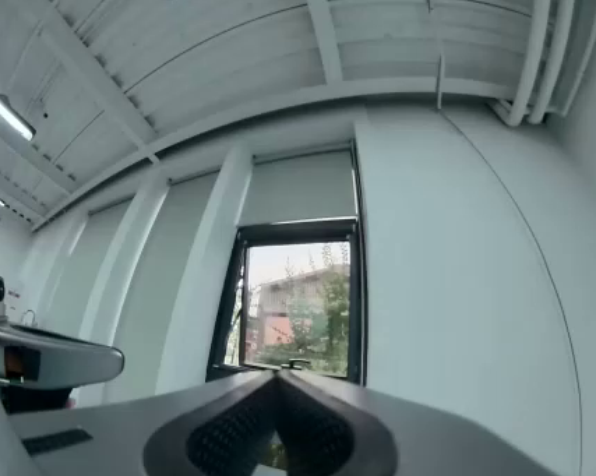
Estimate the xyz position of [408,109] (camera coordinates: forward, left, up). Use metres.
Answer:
(1.271, -0.747, 0.882)

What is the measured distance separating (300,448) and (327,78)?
158.2 cm

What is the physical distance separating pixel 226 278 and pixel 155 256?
29.73 inches

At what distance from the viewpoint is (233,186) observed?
4.306ft

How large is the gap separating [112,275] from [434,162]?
2.160 meters

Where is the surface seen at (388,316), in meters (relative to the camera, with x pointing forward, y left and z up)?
(0.638, -0.303, -0.250)

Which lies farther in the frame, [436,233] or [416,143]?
[416,143]

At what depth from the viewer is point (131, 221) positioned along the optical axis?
4.682 feet

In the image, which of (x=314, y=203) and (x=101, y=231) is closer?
(x=314, y=203)

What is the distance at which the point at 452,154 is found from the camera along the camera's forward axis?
976 millimetres

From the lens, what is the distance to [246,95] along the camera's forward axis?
1458 mm

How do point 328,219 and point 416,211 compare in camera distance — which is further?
point 328,219

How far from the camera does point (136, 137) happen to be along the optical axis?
59.49 inches

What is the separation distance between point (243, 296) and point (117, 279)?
101.0cm

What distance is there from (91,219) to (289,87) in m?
3.001

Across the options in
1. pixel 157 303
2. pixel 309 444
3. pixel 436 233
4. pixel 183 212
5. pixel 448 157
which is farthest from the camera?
pixel 183 212

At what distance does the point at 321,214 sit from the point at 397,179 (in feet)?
1.454

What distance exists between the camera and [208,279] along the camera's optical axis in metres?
1.000

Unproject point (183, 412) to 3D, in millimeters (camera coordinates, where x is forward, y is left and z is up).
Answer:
(50, 38, -58)

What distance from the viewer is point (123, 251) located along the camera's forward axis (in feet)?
4.331

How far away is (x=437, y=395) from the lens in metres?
0.470

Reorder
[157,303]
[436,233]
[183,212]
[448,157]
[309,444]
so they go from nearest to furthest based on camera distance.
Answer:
[309,444]
[436,233]
[448,157]
[157,303]
[183,212]

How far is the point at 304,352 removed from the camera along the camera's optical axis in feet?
3.449
